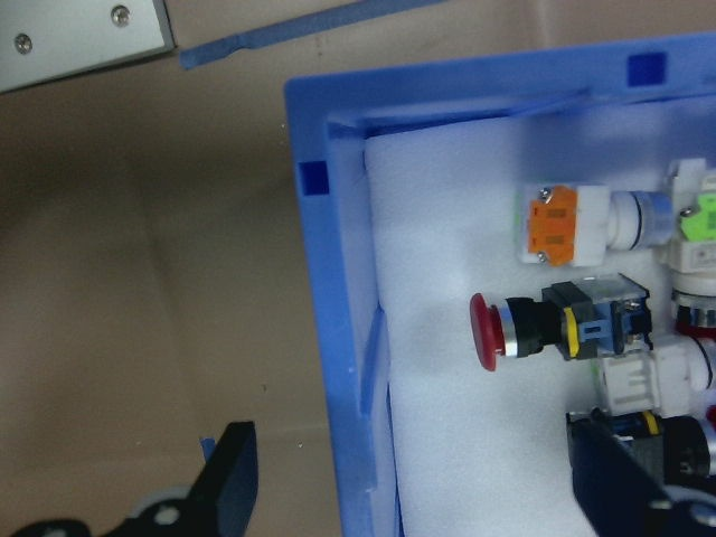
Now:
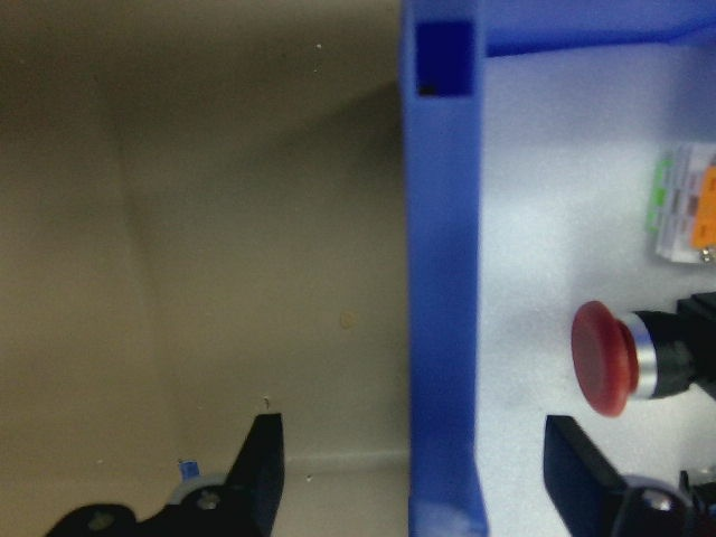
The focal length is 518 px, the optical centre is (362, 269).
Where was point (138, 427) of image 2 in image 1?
[168, 414]
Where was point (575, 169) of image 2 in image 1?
[460, 203]
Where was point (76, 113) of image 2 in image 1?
[111, 182]
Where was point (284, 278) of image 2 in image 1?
[270, 292]
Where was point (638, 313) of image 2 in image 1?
[507, 300]
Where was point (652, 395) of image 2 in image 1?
[517, 355]
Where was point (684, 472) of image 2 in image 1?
[567, 414]
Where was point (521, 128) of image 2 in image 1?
[420, 178]
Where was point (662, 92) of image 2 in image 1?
[512, 148]
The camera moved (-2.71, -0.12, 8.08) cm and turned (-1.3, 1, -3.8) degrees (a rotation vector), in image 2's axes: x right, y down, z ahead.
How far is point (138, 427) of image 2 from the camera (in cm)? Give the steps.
In image 1: (168, 414)
Lens distortion: small
Without the rotation = (168, 414) rotated by (1.3, -1, 3.8) degrees = (150, 389)
Shift in y = 389 - 427 = -38 px
Pixels from centre = 389 - 269 = 120 px
Depth = (focal length * move down - pixels from centre * move ahead) / shift = (518 * (-0.12) - 120 * 8.08) / (-38) = (-62.16 - 969.6) / (-38) = -1031.76 / (-38) = 27.2 cm
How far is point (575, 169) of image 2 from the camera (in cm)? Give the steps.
In image 1: (460, 203)
Lens distortion: small
Without the rotation = (460, 203) rotated by (1.3, -1, 3.8) degrees = (455, 198)
Shift in x = 455 - 575 = -120 px
Pixels from centre = 455 - 362 = 93 px
Depth = (focal length * move right - pixels from centre * move ahead) / shift = (518 * (-2.71) - 93 * 8.08) / (-120) = (-1403.78 - 751.44) / (-120) = -2155.22 / (-120) = 18.0 cm
